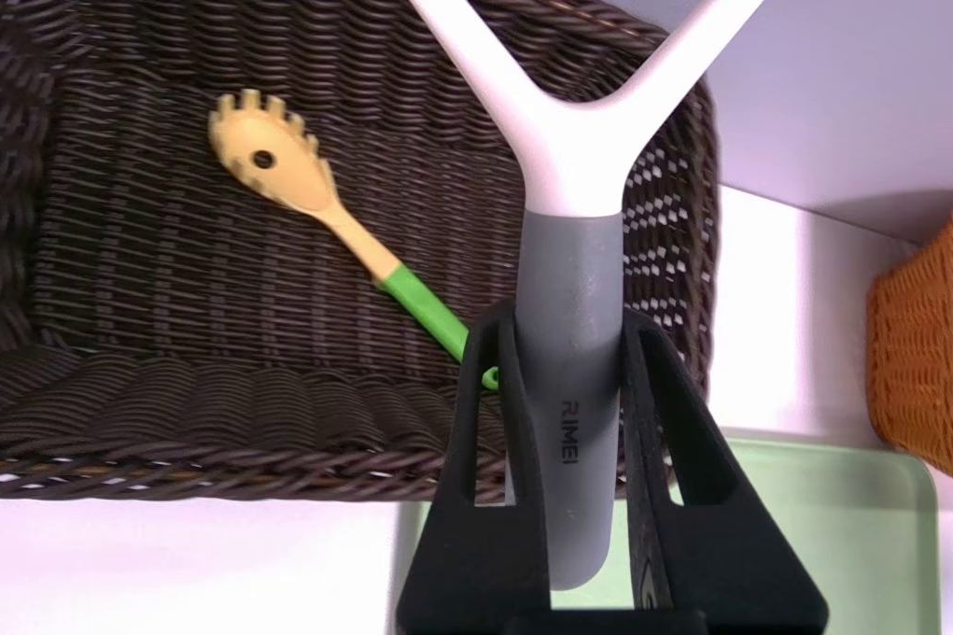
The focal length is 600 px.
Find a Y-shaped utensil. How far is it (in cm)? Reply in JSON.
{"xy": [568, 279], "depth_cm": 13.8}
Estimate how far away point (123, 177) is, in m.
0.256
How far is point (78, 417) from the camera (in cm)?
18.1
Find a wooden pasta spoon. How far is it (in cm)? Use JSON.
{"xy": [295, 192], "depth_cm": 27.4}
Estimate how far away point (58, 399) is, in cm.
19.3
